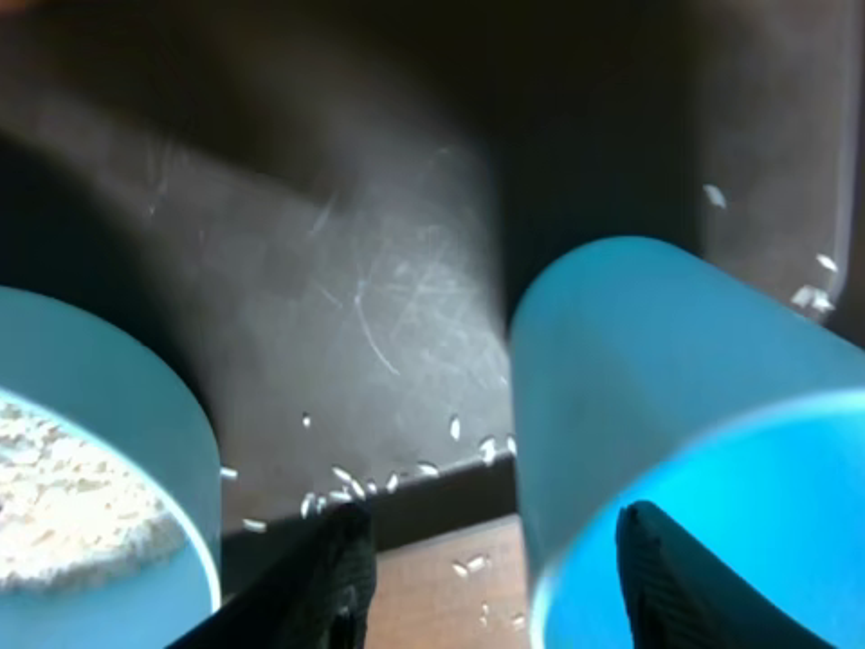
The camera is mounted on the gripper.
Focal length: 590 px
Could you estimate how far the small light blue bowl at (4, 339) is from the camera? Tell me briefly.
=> I'd say 109mm.
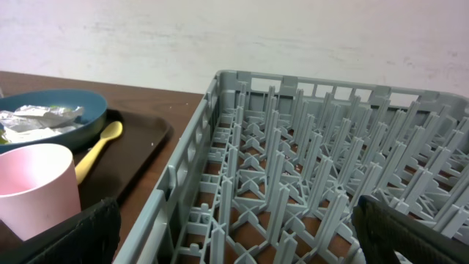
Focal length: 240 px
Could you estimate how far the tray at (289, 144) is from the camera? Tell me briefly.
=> I'd say 426mm.
